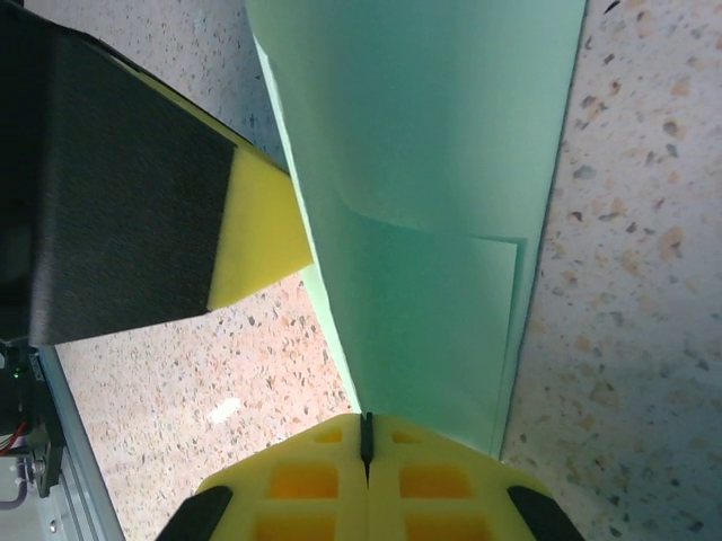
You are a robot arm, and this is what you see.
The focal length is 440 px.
Operator: How far does the spot at (529, 372) lie from the point of view of this shot? Roughly is fine. Don't use digits.
Robot: Four inches.
Operator: What is the true 3D distance from the spot at (516, 386) to the spot at (396, 173)? Roughly is fine. Don't use digits.
Robot: Two inches.
Operator: Depth check: which is nearer the camera, the spot at (618, 94) or the spot at (396, 173)?
Robot: The spot at (618, 94).
Operator: Determine whether the spot at (538, 118) is positioned at a distance of less than 2 inches from the camera.
Robot: No.
Operator: The spot at (361, 85) — depth? Roughly is fine. Don't use digits.
Robot: Four inches.
Operator: depth from camera for the spot at (516, 386)
Roughly is fine. Don't use digits.
Robot: Four inches.
